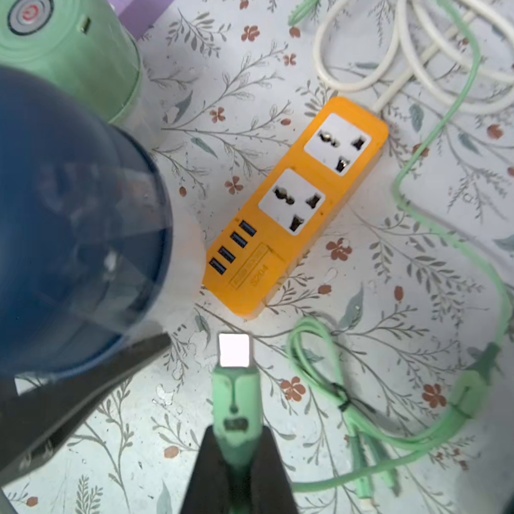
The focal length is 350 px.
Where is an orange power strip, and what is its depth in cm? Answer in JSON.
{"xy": [261, 245], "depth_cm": 23.5}
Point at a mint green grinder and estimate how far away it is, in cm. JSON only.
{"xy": [54, 32], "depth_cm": 19.8}
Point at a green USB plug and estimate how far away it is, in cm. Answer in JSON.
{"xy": [237, 374], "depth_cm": 8.0}
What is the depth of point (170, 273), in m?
0.122
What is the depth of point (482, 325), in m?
0.231
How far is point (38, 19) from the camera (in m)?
0.202
